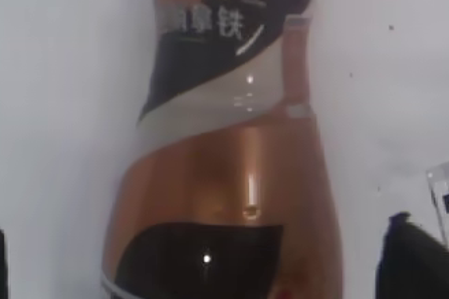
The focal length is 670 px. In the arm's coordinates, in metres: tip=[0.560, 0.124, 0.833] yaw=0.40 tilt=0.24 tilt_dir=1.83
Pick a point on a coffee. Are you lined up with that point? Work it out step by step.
Coffee: at (223, 199)
Where the gripper would land: (188, 237)
Error right in the image ≈ 0.008 m
Error up in the image ≈ 0.008 m
Image right, in the arm's axes = (cos(yaw), sin(yaw)) = (cos(0.40), sin(0.40)) = (0.921, 0.389)
Image up, in the arm's axes = (-sin(yaw), cos(yaw)) = (-0.389, 0.921)
Move = error right × image right + error up × image up = 0.008 × (0.921, 0.389) + 0.008 × (-0.389, 0.921) = (0.004, 0.010) m
New position = tip + move = (0.560, 0.124) + (0.004, 0.010) = (0.564, 0.134) m
Distance to move = √(0.004² + 0.010²) = 0.011 m
Lined up (within 0.02 m)? 0.011 < 0.02, so yes
